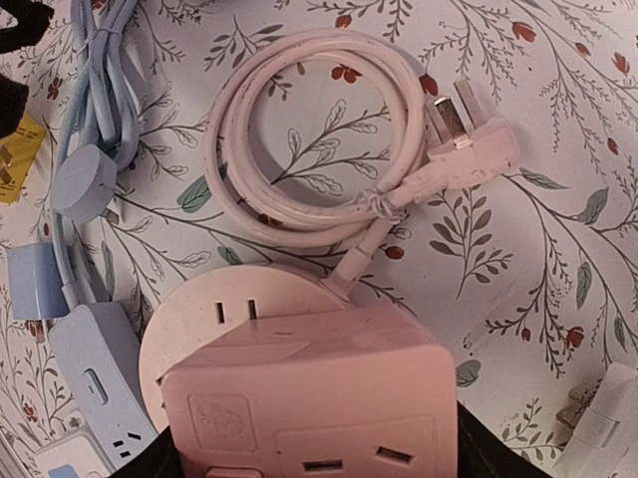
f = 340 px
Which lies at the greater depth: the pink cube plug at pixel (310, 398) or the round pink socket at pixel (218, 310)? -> The round pink socket.
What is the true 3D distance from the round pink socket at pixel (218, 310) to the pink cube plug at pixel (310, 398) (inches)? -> 2.9 in.
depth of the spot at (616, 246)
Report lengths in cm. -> 13.0 cm.
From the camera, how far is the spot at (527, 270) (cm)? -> 13.6 cm.
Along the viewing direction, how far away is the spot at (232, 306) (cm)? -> 12.0 cm.
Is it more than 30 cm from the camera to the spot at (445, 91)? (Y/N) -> N.
